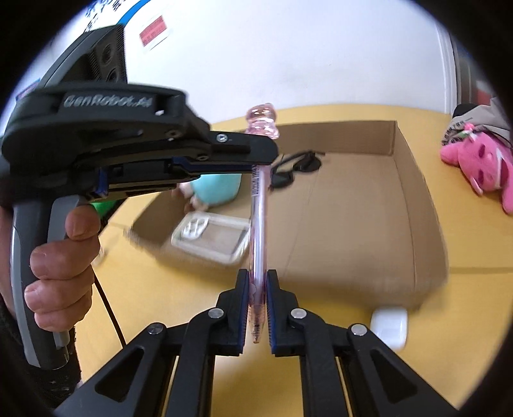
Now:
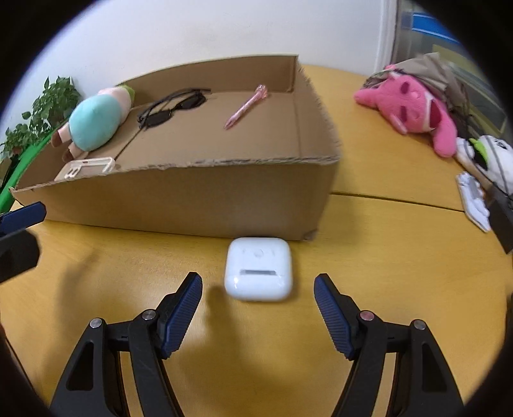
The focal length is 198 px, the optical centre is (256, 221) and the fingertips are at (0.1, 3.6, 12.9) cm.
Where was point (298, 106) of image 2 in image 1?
[400, 172]
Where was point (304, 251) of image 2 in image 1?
[416, 315]
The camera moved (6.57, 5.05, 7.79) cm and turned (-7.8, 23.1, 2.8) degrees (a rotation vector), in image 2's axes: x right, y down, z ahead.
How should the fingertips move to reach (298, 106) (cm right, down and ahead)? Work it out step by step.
In image 1: (400, 172)
Lens distortion: too large to triangulate
Depth ≈ 24.7 cm
Right of the camera ≈ 6.0 cm
Down from the camera ≈ -16.6 cm
From the fingertips = (right, down, depth) - fingertips = (6.0, -16.6, 24.7) - (0.1, 3.6, 12.9) = (5.9, -20.2, 11.8) cm
Between the fingers? no
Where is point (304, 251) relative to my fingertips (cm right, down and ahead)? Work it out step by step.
In image 1: (416, 315)
Lens distortion: too large to triangulate
Depth ≈ 14.6 cm
Right of the camera = (x - centre x) × depth / focal length = (304 - 256) × 14.6 / 198 = 3.5 cm
Down from the camera = (y - centre y) × depth / focal length = (251 - 221) × 14.6 / 198 = 2.2 cm
From the fingertips = (right, down, depth) - fingertips = (3.5, 2.2, 14.6) - (0.1, 3.6, 12.9) = (3.4, -1.4, 1.7) cm
Between the fingers? no
